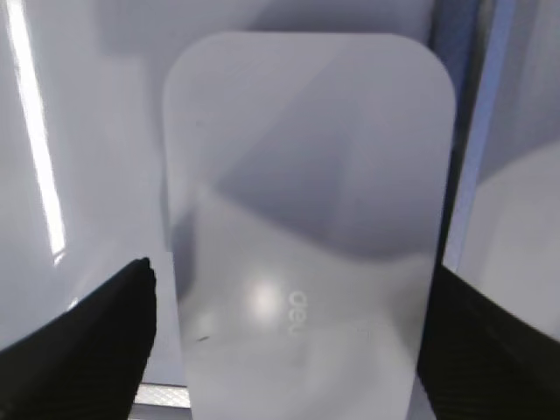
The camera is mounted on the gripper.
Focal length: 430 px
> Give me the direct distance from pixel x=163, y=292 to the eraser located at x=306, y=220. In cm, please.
7.5
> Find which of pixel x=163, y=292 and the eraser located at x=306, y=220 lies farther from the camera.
pixel x=163, y=292
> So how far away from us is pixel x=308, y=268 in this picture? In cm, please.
9.9
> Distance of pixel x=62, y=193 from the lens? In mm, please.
135
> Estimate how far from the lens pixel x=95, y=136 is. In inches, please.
4.9
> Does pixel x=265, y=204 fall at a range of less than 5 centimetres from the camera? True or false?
False
